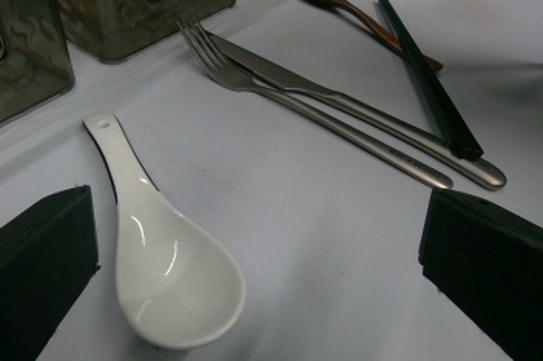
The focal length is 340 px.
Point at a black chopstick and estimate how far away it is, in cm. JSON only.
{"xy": [465, 148], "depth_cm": 19.3}
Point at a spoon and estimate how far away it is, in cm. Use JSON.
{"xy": [181, 287], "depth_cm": 12.0}
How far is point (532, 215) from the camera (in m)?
0.182
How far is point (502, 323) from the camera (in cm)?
6.6
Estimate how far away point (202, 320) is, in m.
0.106
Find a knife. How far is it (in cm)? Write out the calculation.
Location: (478, 170)
Edge pixels: (218, 45), (503, 183)
Size in the image = sqrt((503 - 218)^2 + (183 - 45)^2) = 317 px
Real size ≈ 19.6 cm
Distance from the camera = focal length * real size / size in the image = 340 * 19.6 / 317 = 21.0 cm
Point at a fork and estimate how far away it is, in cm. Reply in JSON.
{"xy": [227, 73], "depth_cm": 22.5}
